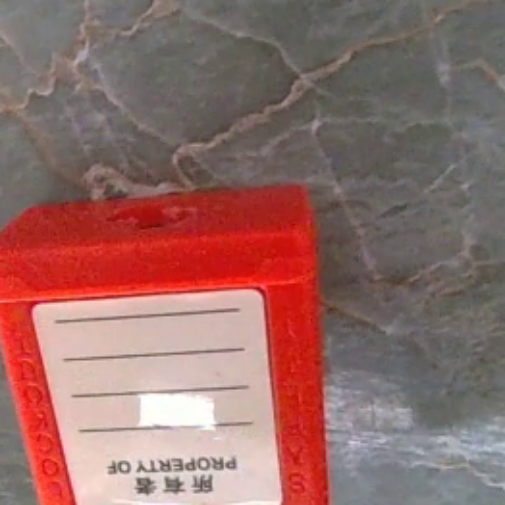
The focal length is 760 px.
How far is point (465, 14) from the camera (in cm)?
8.9
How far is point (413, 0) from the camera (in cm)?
8.9
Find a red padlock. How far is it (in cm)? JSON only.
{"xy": [159, 320], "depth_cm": 8.7}
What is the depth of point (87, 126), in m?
0.10
